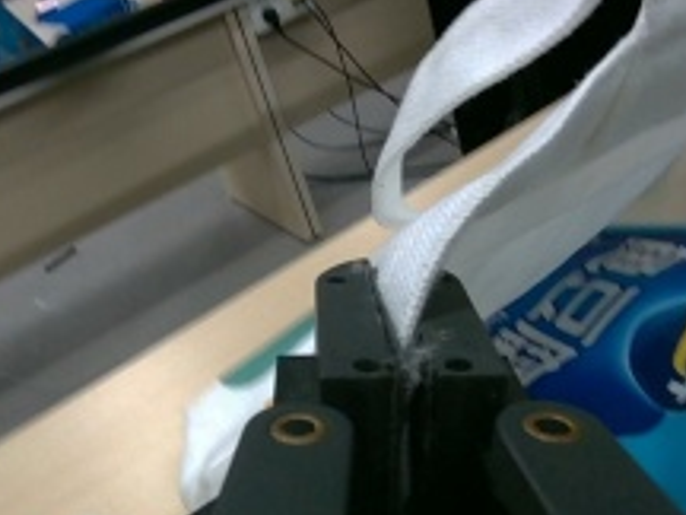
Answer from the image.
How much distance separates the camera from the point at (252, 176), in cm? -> 211.7 centimeters.
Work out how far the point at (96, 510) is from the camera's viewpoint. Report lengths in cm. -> 41.9 centimeters or so.
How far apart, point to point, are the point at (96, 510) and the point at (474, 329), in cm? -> Somewhere around 39.9 centimeters.
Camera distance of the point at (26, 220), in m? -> Approximately 1.497 meters.
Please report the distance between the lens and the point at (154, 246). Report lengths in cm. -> The camera is 226.4 centimeters from the point at (154, 246).
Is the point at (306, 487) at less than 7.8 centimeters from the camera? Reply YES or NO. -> YES
